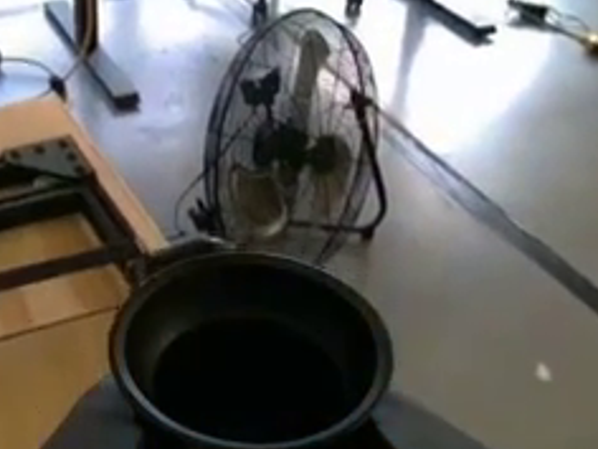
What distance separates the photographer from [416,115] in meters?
2.666

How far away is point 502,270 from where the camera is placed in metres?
2.099

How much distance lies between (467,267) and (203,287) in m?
2.032

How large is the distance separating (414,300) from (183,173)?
0.699 m

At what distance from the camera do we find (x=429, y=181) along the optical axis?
2380 mm

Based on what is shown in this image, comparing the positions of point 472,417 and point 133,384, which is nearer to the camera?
point 133,384

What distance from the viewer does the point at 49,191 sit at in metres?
0.623

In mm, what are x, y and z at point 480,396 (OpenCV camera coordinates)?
(364, 356, 1749)

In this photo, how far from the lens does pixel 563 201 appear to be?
2387 millimetres

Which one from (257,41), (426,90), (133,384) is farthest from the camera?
(426,90)

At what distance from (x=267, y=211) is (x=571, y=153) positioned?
125.7cm

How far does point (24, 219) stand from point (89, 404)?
0.555m

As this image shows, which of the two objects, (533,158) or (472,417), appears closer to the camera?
(472,417)

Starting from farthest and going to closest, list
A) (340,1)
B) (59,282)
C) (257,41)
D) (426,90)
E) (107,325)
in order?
1. (340,1)
2. (426,90)
3. (257,41)
4. (59,282)
5. (107,325)

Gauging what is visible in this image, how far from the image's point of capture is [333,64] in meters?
1.805

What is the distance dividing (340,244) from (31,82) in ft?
3.724

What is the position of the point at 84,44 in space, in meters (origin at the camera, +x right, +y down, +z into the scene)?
(-0.709, -0.593, 2.657)

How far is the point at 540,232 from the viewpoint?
224.9 cm

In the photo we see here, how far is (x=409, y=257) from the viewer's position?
2.085m

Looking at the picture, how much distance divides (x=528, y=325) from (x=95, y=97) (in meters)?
1.392

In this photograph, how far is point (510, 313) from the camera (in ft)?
6.467

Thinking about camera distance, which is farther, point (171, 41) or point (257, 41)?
point (171, 41)

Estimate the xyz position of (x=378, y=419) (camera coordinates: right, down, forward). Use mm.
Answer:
(8, 21, 89)
